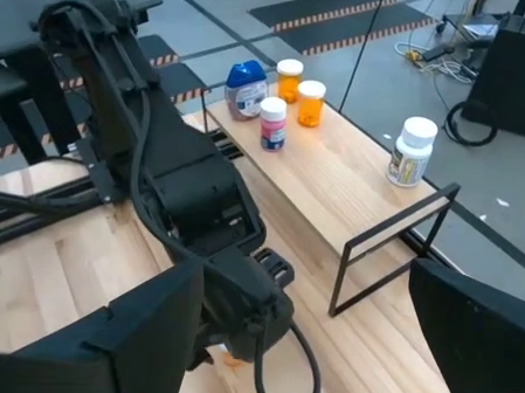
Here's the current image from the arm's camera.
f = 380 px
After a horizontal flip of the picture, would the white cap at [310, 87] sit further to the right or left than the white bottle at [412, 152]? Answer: right
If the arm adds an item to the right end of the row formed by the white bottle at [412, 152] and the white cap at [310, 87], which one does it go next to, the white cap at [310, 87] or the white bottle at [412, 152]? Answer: the white bottle
